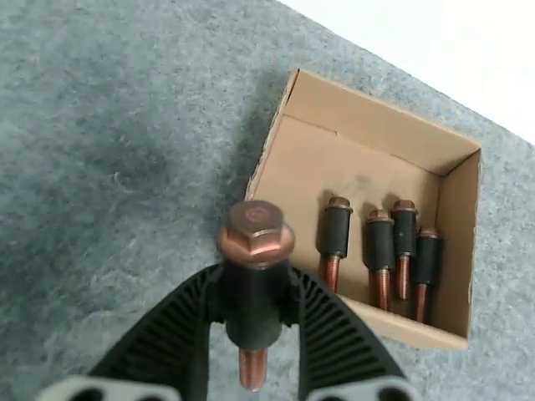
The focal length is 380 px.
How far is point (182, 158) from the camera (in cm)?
28.6
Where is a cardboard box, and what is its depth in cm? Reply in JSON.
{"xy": [340, 142], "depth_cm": 32.2}
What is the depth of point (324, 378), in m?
0.081
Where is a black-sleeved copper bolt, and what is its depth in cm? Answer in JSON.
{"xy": [404, 212], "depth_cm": 28.7}
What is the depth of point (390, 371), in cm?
7.9
